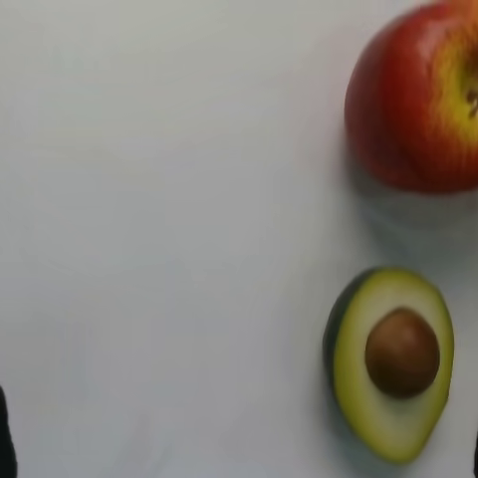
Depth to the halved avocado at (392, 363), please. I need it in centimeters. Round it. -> about 24 centimetres
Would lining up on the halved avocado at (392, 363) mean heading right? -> yes
